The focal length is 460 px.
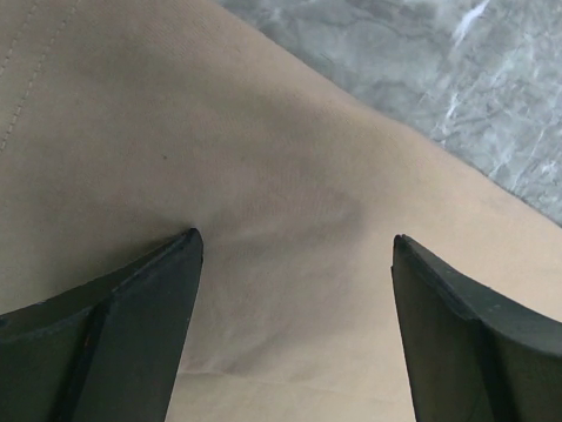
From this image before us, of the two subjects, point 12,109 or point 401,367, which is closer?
point 12,109

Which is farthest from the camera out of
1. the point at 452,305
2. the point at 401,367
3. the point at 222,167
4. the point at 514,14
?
the point at 401,367

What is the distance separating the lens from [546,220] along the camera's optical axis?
23.9 centimetres

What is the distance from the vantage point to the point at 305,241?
17.2 centimetres

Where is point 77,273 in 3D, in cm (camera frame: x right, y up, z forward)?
(-6.1, -1.9, 14.3)

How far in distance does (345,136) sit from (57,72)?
0.300ft

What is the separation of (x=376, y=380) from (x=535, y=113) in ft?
0.490

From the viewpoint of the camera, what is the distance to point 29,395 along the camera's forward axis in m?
0.067

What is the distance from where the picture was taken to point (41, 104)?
123mm

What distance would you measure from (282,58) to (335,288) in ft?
0.312

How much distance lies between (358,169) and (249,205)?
1.68 inches

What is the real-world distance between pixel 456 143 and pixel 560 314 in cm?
15.5

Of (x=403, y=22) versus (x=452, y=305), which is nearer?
(x=452, y=305)

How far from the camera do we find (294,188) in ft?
0.527

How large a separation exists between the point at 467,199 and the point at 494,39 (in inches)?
2.72

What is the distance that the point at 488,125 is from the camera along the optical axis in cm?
19.4

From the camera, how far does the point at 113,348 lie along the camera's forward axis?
0.093 meters

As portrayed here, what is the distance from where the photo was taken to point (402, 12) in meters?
0.155

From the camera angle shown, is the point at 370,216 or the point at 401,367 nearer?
the point at 370,216

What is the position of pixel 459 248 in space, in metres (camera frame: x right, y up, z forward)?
(0.083, -0.018, 0.211)

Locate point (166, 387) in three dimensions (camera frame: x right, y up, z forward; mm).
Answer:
(-30, -47, 126)

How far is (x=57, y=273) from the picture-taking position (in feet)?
0.461

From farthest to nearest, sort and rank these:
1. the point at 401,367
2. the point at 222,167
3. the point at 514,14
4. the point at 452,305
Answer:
the point at 401,367 → the point at 514,14 → the point at 222,167 → the point at 452,305
